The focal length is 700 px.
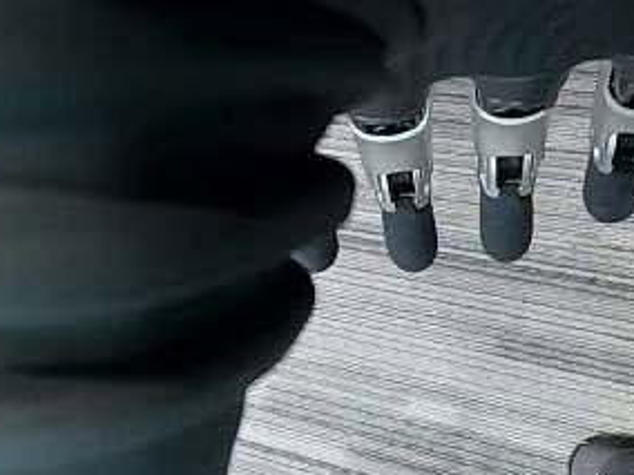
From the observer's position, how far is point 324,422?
64.9 cm

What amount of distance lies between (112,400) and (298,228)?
2.4cm

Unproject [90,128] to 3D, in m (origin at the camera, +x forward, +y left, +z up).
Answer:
(0.053, 0.015, 0.007)

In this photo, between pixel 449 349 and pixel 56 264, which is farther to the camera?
pixel 449 349

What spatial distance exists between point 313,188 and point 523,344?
0.544m

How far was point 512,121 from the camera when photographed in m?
0.173

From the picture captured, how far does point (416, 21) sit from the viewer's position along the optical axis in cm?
7.5

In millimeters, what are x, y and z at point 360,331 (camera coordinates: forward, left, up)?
(645, -40, -86)

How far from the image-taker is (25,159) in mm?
55

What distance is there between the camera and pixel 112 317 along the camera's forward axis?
0.183 ft

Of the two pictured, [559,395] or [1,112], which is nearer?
[1,112]

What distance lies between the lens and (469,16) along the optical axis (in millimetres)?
89

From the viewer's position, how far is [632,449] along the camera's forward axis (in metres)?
0.509

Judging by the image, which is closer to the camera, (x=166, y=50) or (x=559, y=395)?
(x=166, y=50)

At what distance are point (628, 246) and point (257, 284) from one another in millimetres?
547

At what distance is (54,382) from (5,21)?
0.084 ft

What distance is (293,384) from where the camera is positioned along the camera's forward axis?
67.0 centimetres

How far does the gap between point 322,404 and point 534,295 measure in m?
0.222

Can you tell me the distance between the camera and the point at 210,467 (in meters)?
0.069

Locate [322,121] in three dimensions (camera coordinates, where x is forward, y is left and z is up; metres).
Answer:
(0.070, -0.001, 0.011)
